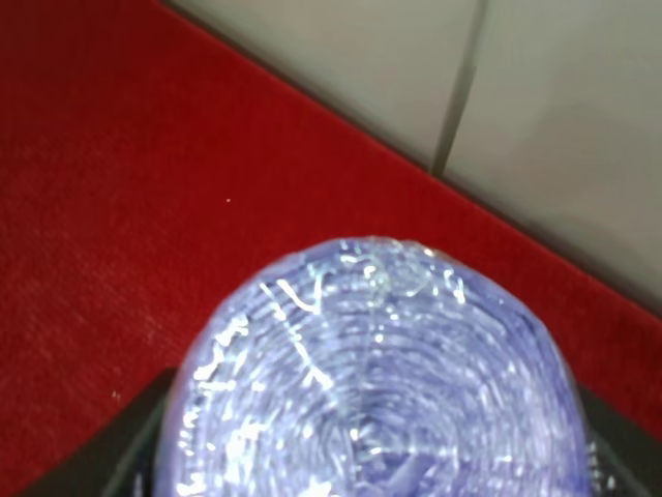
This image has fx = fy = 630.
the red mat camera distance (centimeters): 24.0
